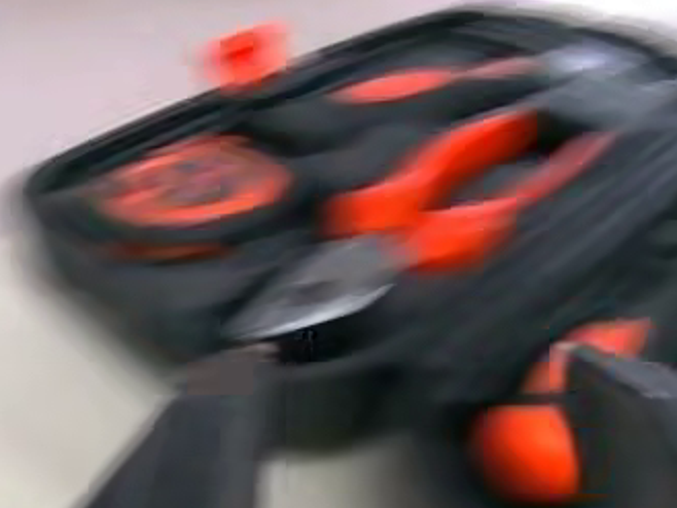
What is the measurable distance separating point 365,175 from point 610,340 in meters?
0.092

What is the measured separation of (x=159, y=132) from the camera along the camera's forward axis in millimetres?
275

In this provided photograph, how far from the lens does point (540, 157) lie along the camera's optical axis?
0.272 m

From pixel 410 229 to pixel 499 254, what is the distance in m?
0.028

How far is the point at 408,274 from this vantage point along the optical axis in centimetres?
20.2

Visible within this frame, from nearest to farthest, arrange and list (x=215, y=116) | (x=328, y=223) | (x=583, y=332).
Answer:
(x=583, y=332)
(x=328, y=223)
(x=215, y=116)

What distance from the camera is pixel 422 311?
0.185 meters

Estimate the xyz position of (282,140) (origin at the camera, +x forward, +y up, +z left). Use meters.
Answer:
(0.267, 0.036, 0.018)

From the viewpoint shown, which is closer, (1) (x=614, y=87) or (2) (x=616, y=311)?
(2) (x=616, y=311)

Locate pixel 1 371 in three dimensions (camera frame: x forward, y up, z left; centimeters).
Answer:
(19.3, -2.8, 8.1)

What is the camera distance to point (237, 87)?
0.992 ft

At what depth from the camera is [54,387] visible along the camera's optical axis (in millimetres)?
188

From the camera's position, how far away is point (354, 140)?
26.4cm

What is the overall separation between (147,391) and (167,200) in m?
0.064

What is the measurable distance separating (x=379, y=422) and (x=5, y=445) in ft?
0.269

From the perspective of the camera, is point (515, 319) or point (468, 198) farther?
point (468, 198)

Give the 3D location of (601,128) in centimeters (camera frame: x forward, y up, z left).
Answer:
(26.8, 4.1, -8.6)

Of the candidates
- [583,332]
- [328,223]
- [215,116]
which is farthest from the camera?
[215,116]

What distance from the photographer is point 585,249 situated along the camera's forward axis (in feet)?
0.681

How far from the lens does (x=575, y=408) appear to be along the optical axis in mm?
111

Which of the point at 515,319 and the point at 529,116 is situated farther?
the point at 529,116

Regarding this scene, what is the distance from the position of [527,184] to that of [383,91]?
2.83 inches

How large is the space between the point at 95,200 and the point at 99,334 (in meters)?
0.044
